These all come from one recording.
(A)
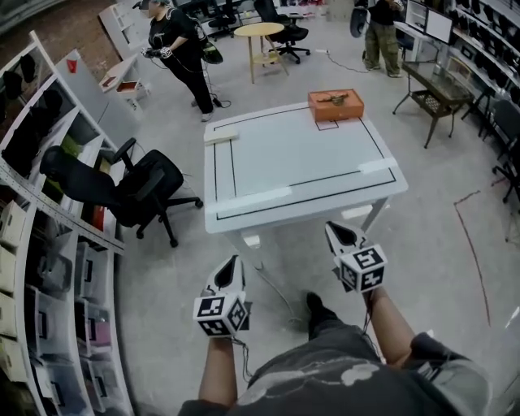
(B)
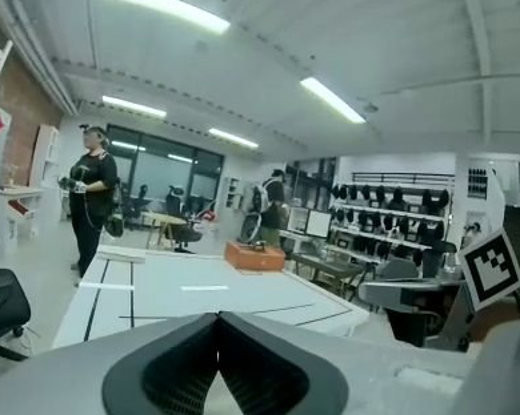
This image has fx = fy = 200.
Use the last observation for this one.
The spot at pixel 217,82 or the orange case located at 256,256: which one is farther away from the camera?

the spot at pixel 217,82

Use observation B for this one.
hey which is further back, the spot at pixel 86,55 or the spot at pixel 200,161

the spot at pixel 200,161

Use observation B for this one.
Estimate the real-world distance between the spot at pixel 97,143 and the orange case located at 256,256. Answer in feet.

6.2 feet

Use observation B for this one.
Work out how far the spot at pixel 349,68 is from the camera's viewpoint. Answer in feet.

7.1 feet

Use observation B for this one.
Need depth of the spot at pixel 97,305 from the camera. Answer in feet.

1.0 feet

